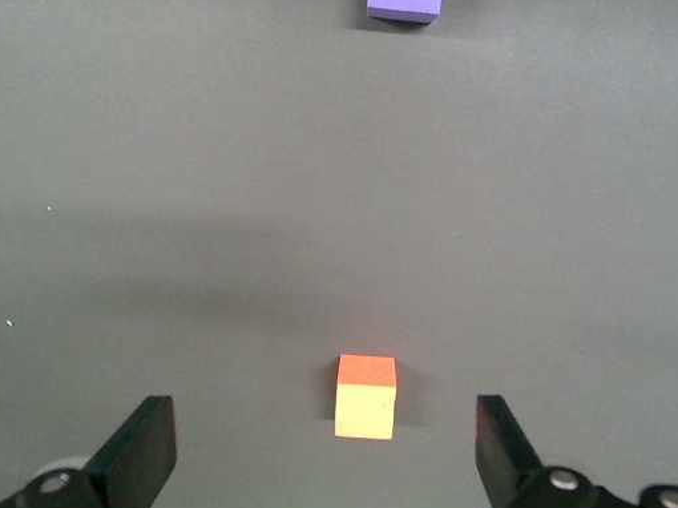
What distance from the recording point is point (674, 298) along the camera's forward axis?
53.0 centimetres

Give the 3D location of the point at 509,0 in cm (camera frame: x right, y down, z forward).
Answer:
(15.7, -23.3, 45.7)

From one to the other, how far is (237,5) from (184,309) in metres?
0.316

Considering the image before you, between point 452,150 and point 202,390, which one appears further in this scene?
point 202,390

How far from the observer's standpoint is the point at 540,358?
1.834 feet

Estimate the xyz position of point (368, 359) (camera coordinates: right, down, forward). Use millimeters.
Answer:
(33, 114, 564)

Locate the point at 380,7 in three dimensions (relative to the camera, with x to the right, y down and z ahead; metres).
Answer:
(0.035, -0.209, 0.424)

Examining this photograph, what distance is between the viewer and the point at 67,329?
58.3 centimetres

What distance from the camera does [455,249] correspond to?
0.529m

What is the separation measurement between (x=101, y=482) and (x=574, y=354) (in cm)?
53.8

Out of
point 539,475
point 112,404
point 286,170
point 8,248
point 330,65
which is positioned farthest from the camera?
point 112,404

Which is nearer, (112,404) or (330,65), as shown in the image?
(330,65)

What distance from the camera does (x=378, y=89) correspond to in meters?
0.487

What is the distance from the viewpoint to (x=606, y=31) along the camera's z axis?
45.9cm

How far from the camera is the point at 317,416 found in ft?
1.956

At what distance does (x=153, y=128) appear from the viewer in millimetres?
511

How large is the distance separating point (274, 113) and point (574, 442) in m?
0.492

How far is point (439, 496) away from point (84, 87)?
1.959 feet

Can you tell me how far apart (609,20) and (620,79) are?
5.4cm

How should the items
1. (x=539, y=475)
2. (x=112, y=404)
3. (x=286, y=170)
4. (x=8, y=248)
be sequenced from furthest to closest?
(x=112, y=404) > (x=8, y=248) > (x=286, y=170) > (x=539, y=475)

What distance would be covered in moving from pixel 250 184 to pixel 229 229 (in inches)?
2.11

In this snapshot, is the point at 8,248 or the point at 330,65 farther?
the point at 8,248

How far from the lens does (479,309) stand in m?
0.546
